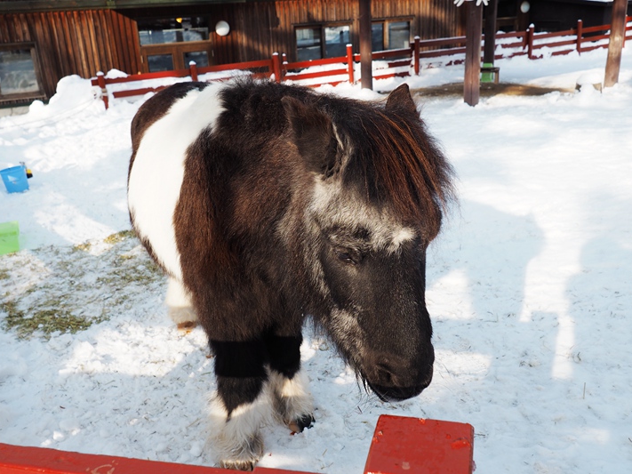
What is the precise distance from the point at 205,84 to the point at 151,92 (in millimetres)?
10274

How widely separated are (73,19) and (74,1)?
696mm

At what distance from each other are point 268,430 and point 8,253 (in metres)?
4.64

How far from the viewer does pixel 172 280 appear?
394 cm

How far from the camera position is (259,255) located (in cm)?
222

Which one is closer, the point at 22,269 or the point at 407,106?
the point at 407,106

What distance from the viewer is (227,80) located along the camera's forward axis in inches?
116

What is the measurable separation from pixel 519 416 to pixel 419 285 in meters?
1.68

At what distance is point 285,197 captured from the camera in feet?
6.65

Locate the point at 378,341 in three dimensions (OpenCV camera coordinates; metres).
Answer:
(0.24, 0.41, 1.78)

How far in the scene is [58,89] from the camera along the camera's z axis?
13.2 metres

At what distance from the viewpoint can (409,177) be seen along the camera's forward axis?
1763 millimetres

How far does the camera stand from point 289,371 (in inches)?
118

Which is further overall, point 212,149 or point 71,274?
point 71,274

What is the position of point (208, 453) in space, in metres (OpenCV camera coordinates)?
(-0.66, 1.33, 2.77)

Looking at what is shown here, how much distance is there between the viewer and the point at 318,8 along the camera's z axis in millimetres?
17201

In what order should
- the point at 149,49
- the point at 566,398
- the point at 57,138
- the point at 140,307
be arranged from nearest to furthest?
the point at 566,398 → the point at 140,307 → the point at 57,138 → the point at 149,49

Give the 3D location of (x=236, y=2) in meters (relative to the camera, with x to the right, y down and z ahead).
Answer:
(-2.77, -8.13, 15.66)

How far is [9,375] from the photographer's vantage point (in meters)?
3.52

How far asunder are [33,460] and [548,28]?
87.6ft

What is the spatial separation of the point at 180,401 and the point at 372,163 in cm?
241

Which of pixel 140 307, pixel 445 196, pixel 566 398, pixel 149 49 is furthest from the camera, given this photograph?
pixel 149 49

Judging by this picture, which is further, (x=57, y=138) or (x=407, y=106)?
(x=57, y=138)
